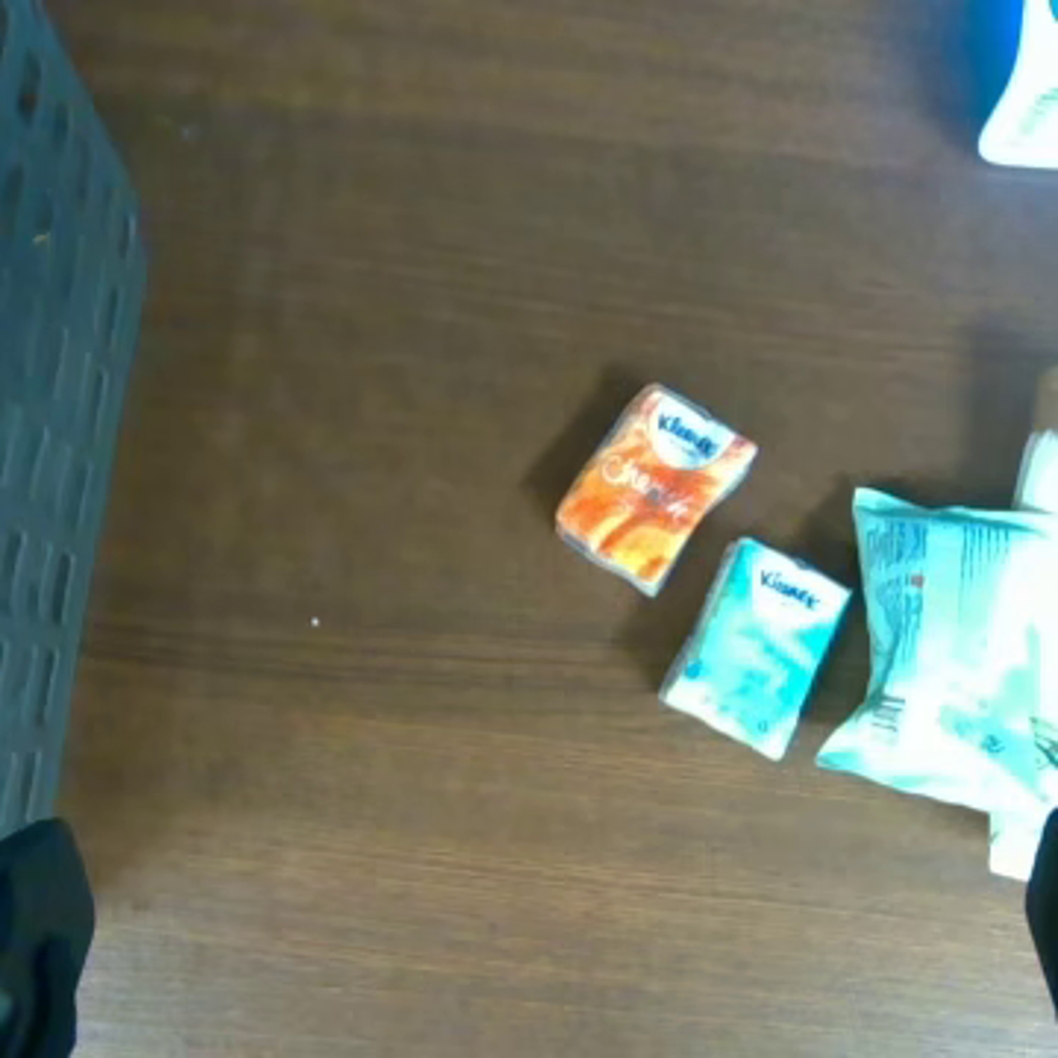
how long is the small orange box at pixel column 671, row 459
(Unit: inches)
around 3.0 inches

Width of the small orange box at pixel column 671, row 459 please. (Unit: inches)
around 2.0 inches

Could you estimate how far the small orange box at pixel column 671, row 459 is from the camera (inches)?
around 15.6 inches

